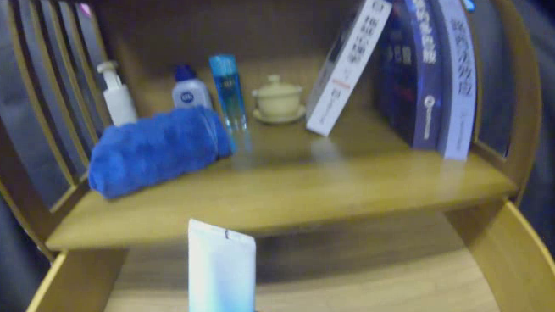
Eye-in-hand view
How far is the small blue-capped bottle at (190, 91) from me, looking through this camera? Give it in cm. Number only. 44.4
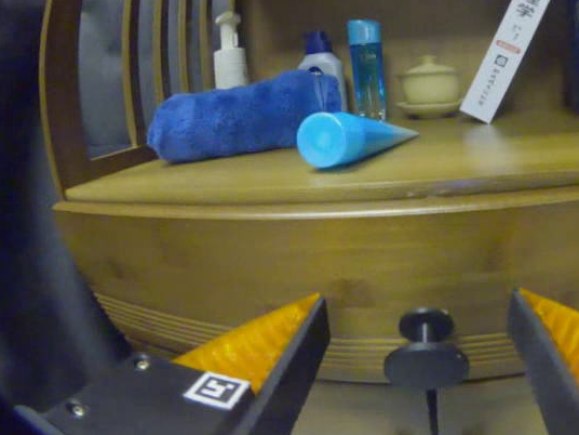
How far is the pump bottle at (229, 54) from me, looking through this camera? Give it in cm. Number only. 42.2
